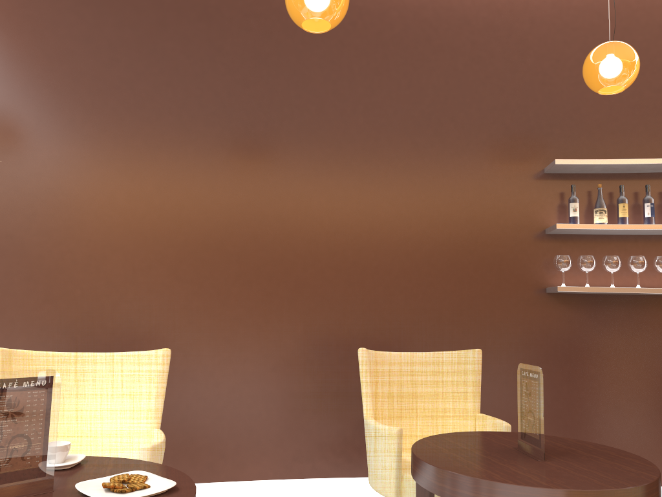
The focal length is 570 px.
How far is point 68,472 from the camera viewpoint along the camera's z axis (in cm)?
179

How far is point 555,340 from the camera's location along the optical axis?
4.02 m

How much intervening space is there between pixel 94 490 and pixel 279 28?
3.37 meters

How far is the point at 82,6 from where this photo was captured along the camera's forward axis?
12.2 ft

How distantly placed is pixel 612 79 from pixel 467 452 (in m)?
2.25

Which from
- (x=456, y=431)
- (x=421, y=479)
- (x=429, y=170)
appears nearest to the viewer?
(x=421, y=479)

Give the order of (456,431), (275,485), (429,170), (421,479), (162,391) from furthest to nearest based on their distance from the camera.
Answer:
(429,170), (275,485), (456,431), (162,391), (421,479)

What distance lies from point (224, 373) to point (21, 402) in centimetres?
222

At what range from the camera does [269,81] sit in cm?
403

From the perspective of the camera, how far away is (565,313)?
13.3 ft

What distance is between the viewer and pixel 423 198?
412 centimetres

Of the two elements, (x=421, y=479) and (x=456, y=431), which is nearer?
(x=421, y=479)

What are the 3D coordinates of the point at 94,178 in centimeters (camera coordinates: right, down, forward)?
(-150, -44, 363)

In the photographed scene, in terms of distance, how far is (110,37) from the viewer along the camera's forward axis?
3.75 metres

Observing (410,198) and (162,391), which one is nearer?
(162,391)

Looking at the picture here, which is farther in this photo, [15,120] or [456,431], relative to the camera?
[15,120]

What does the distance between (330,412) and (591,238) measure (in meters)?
2.21

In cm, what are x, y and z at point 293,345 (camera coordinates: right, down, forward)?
(-26, 65, 387)

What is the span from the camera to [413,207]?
4.11m

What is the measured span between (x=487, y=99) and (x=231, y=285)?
230 cm

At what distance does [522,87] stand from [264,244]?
223 centimetres

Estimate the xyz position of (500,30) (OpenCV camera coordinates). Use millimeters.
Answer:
(1266, -1634, 4294)

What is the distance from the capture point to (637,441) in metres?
3.89
